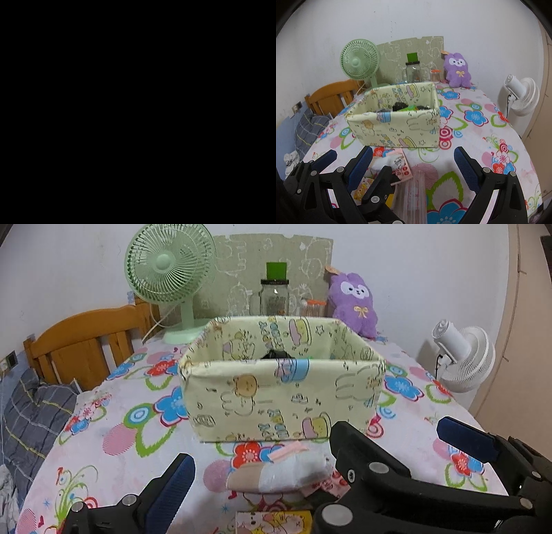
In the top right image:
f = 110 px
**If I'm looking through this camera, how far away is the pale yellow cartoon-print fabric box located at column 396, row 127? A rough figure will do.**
I'd say 19 centimeters.

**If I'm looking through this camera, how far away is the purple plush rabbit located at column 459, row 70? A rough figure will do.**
I'd say 46 centimeters.

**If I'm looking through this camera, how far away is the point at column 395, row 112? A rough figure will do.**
I'd say 18 centimeters.

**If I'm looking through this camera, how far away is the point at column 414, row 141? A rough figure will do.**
I'd say 21 centimeters.

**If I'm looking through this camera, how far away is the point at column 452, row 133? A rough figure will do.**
I'd say 25 centimeters.

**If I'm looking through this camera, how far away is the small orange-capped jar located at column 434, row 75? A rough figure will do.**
I'd say 53 centimeters.

